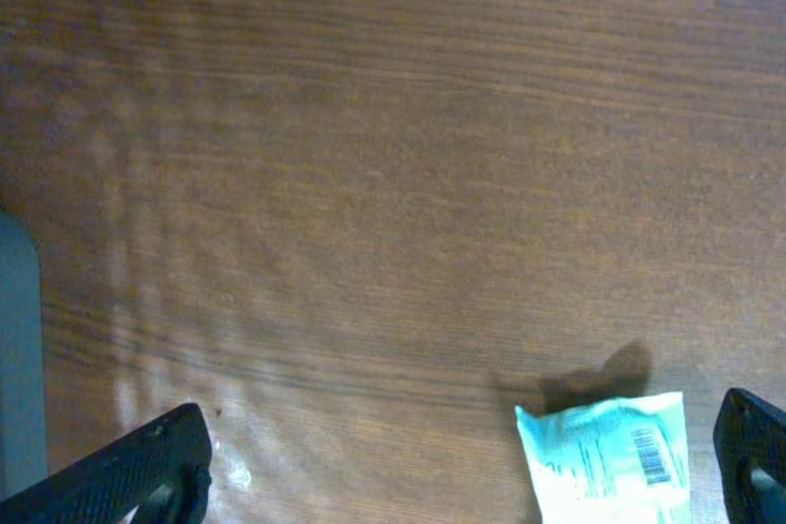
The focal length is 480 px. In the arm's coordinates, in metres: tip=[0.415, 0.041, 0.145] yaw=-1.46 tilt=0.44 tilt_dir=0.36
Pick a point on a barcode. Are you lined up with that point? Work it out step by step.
Barcode: pixel (649, 451)
Going straight down, the gripper lands at: (481, 318)
Gap right in the picture ≈ 0.077 m
Gap up in the picture ≈ -0.055 m
Picture right, in the arm's axes = (cos(yaw), sin(yaw)) = (cos(-1.46), sin(-1.46)) = (0.111, -0.994)
Picture up, in the arm's axes = (-sin(yaw), cos(yaw)) = (0.994, 0.111)
Move = gap right · picture right + gap up · picture up = 0.077 · (0.111, -0.994) + (-0.055) · (0.994, 0.111) = (-0.046, -0.083) m
Goal = tip + move = (0.415, 0.041) + (-0.046, -0.083) = (0.369, -0.042) m
Length of the move = √((-0.046)² + (-0.083)²) = 0.095 m
Lined up (within 0.02 m)? 0.095 ≥ 0.02, so no
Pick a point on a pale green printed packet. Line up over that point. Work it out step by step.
Pale green printed packet: pixel (603, 448)
Going straight down, the gripper lands at: (481, 318)
Gap right in the picture ≈ 0.057 m
Gap up in the picture ≈ -0.055 m
Picture right, in the arm's axes = (cos(yaw), sin(yaw)) = (cos(-1.46), sin(-1.46)) = (0.111, -0.994)
Picture up, in the arm's axes = (-sin(yaw), cos(yaw)) = (0.994, 0.111)
Move = gap right · picture right + gap up · picture up = 0.057 · (0.111, -0.994) + (-0.055) · (0.994, 0.111) = (-0.048, -0.063) m
Goal = tip + move = (0.415, 0.041) + (-0.048, -0.063) = (0.367, -0.022) m
Length of the move = √((-0.048)² + (-0.063)²) = 0.079 m
Already lined up (within 0.02 m)? 0.079 ≥ 0.02, so no
